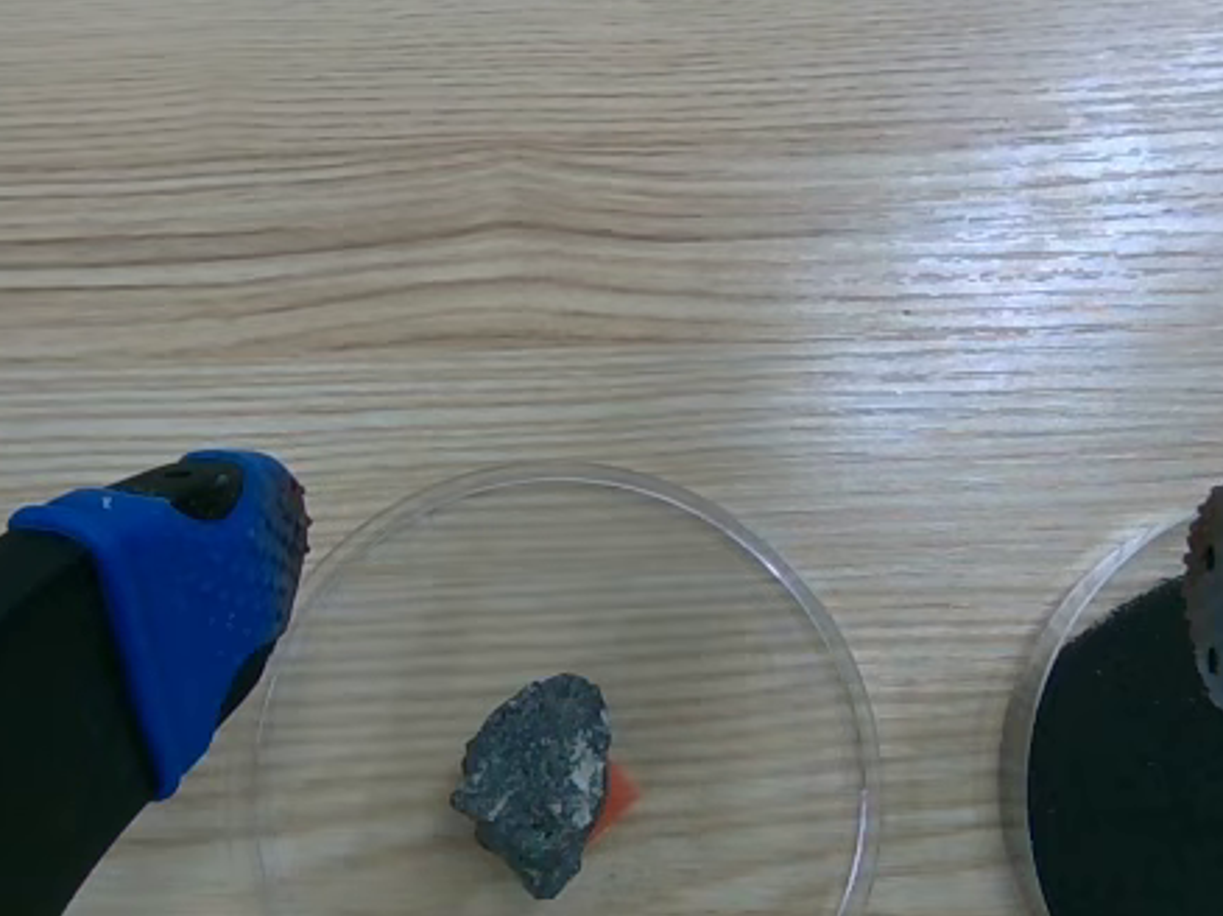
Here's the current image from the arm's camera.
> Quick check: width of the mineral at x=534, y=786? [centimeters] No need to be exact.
That'd be about 2 centimeters.
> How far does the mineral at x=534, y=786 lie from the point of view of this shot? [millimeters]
Around 150 millimeters.
